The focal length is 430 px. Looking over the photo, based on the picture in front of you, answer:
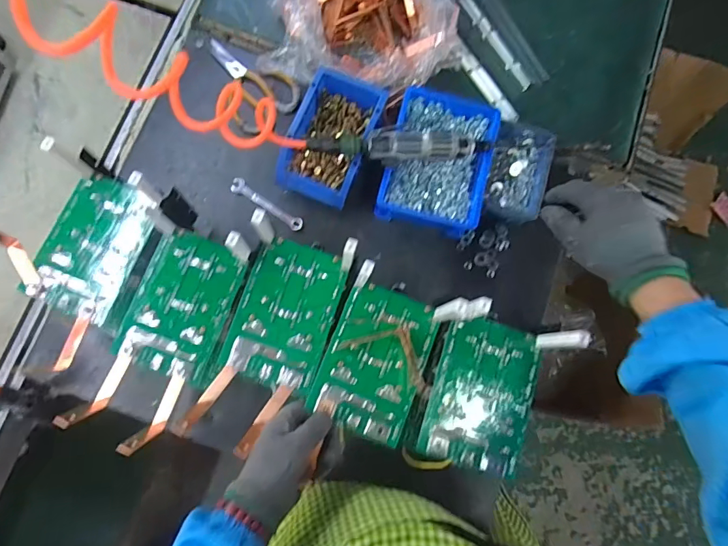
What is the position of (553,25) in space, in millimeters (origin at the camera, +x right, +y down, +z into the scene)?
(317, -420, 759)

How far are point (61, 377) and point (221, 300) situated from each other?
1.045ft

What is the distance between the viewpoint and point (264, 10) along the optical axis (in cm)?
69.1

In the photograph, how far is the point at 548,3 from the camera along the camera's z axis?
0.765 meters

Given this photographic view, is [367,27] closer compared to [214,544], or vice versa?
[214,544]

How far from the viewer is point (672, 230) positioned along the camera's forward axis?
1486 millimetres

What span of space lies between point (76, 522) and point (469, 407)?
1.295 m

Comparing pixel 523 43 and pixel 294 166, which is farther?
pixel 523 43

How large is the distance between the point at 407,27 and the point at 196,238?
0.476m

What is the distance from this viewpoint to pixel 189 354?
476mm

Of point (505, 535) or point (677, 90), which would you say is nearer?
point (505, 535)

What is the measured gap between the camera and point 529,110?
2.353ft

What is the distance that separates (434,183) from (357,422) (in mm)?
369

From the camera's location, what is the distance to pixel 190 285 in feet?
1.604

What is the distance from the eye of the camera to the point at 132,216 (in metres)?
0.497

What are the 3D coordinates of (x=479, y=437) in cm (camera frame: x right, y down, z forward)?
(12.6, 18.4, 49.1)

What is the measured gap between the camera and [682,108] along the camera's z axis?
4.801 ft

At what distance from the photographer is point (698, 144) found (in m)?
1.522

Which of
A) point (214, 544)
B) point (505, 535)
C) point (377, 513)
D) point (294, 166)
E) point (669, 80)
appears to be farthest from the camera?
point (669, 80)

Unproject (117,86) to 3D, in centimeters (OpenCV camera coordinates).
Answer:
(-23.0, -17.3, 37.5)

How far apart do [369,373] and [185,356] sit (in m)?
0.214

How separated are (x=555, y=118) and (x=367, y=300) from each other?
0.459 metres

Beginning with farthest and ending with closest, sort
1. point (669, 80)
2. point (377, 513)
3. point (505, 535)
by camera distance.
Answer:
point (669, 80) → point (505, 535) → point (377, 513)
